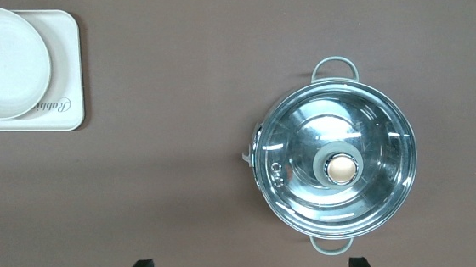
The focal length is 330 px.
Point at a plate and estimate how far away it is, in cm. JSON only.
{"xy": [18, 63], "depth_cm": 60.8}
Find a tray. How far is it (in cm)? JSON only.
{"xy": [64, 104], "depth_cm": 61.4}
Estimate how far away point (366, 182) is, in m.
0.564
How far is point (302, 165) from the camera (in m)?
0.572
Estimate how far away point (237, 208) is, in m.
0.639
